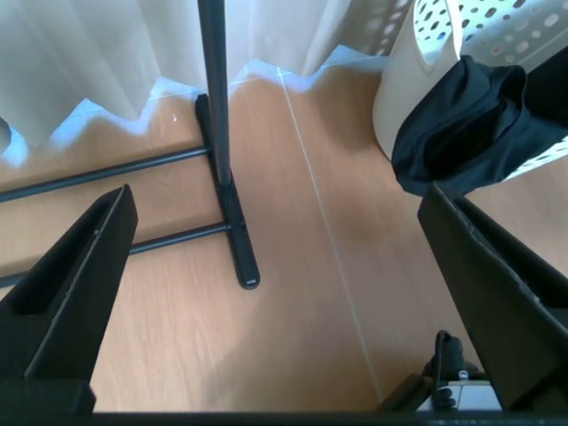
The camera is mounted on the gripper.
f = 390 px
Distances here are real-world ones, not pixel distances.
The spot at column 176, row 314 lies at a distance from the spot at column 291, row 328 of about 21.4 cm.
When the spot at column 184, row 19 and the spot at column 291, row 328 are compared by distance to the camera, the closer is the spot at column 184, row 19.
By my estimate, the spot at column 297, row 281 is 75.1 cm from the camera.
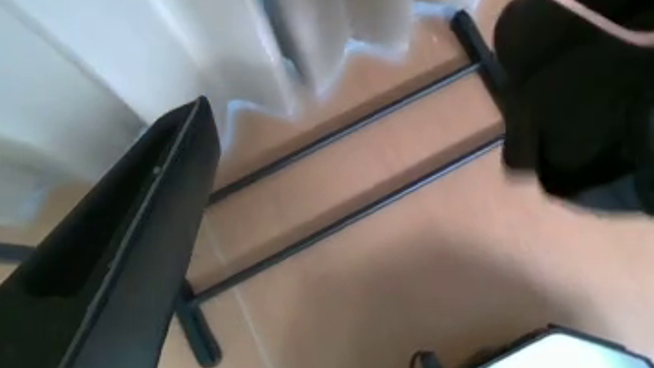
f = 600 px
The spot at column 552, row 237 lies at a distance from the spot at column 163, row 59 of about 79.6 cm.
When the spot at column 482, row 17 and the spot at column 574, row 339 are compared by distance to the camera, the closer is the spot at column 574, row 339.
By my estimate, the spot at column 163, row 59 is 92.2 cm from the camera.
